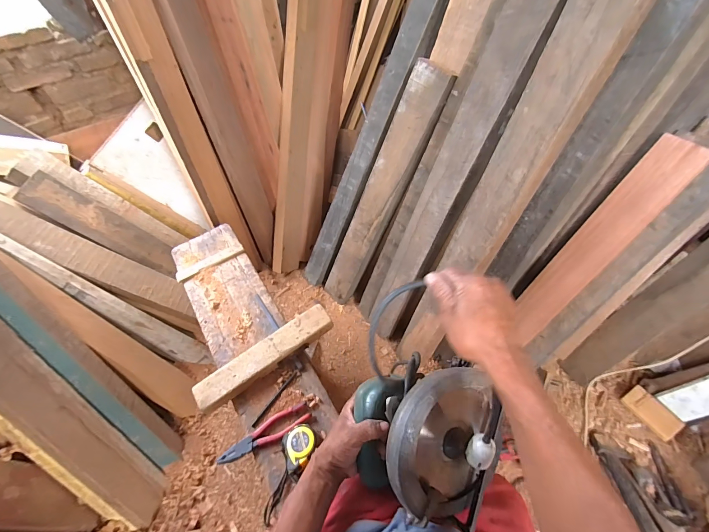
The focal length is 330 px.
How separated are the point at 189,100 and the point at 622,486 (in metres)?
1.864

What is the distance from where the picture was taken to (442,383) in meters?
0.467

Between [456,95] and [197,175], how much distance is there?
904mm

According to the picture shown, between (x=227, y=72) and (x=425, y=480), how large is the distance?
1278 mm

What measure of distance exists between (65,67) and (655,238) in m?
1.940

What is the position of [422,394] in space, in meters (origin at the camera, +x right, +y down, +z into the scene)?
(0.094, 0.177, 0.451)

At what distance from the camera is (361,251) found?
130.0 cm

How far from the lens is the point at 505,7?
702 mm

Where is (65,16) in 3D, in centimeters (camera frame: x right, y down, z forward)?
(-94.2, -81.5, 106.7)

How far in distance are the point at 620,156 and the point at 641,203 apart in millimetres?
125

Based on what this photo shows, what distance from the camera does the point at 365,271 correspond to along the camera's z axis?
1395mm

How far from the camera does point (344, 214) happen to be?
1297mm

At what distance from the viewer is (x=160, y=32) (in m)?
0.924

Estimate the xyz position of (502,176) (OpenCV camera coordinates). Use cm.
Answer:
(35.1, -21.1, 76.8)

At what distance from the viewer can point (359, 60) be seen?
1482 mm

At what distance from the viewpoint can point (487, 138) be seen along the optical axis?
2.659ft

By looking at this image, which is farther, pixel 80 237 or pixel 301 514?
pixel 80 237

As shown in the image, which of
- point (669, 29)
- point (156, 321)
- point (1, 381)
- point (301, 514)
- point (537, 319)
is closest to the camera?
point (301, 514)

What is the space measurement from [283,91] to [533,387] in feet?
4.552

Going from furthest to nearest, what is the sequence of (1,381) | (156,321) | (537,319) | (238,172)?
1. (238,172)
2. (156,321)
3. (537,319)
4. (1,381)

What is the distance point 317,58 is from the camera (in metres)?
1.394

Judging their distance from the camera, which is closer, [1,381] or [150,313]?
[1,381]
